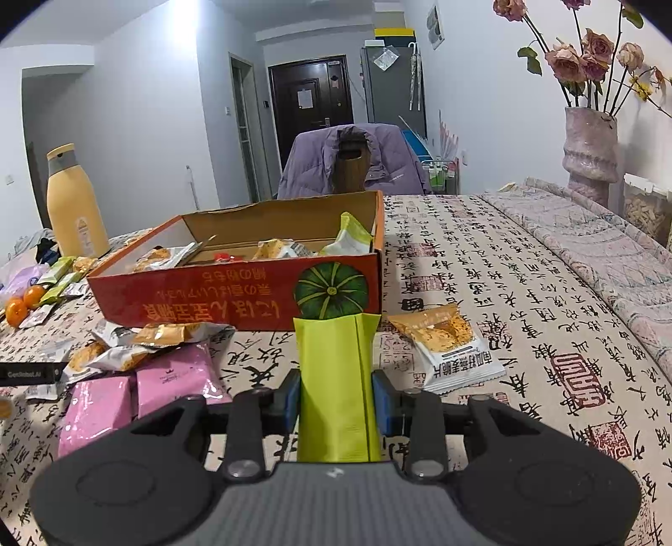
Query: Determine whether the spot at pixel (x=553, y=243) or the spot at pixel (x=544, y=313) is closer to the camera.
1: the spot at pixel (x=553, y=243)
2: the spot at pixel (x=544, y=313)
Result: 2
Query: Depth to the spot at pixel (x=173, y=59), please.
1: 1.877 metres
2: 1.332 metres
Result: 1
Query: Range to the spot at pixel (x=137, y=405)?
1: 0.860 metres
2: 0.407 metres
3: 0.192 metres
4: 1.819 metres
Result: 3
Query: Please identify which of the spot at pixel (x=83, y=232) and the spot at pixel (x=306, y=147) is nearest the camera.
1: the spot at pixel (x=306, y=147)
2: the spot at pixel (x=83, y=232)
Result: 2
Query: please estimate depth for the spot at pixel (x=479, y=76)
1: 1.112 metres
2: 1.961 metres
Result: 1
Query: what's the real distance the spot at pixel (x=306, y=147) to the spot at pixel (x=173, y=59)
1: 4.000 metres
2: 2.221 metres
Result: 2
